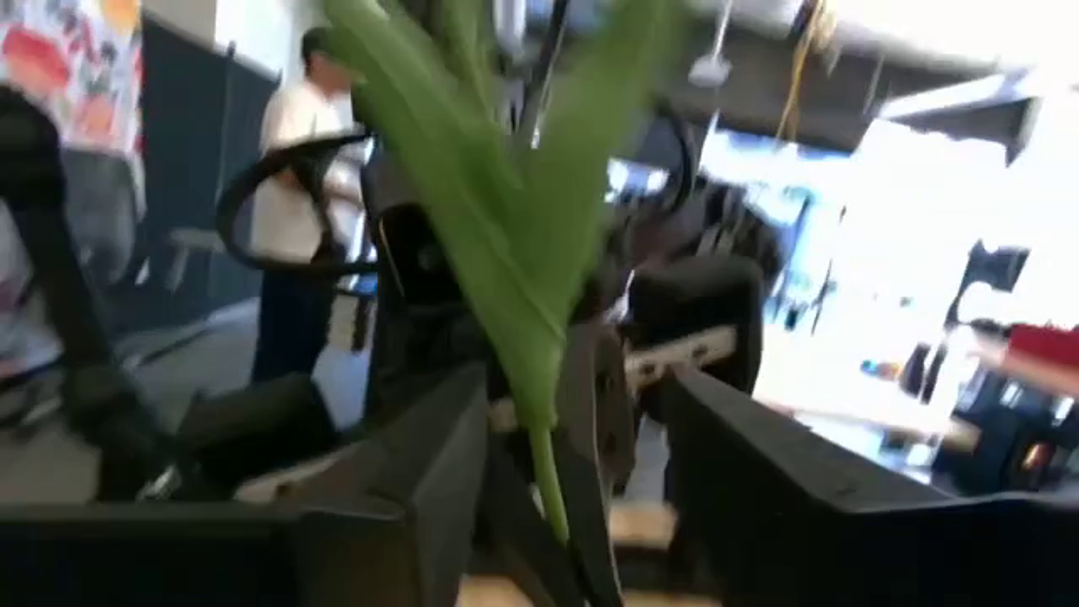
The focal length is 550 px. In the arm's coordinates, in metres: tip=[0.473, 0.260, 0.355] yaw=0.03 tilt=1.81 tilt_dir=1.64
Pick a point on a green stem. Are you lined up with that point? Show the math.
Green stem: at (545, 479)
Going straight down, the gripper lands at: (553, 574)
Offset right in the image ≈ -0.005 m
Offset up in the image ≈ 0.010 m
Image right, in the arm's axes = (cos(yaw), sin(yaw)) = (cos(0.03), sin(0.03)) = (1.000, 0.030)
Image up, in the arm's axes = (-sin(yaw), cos(yaw)) = (-0.030, 1.000)
Move = offset right × image right + offset up × image up = -0.005 × (1.000, 0.030) + 0.010 × (-0.030, 1.000) = (-0.005, 0.010) m
Target = tip + move = (0.473, 0.260) + (-0.005, 0.010) = (0.468, 0.270) m
Length of the move = √((-0.005)² + 0.010²) = 0.011 m
Lined up (within 0.02 m)? 0.011 < 0.02, so yes
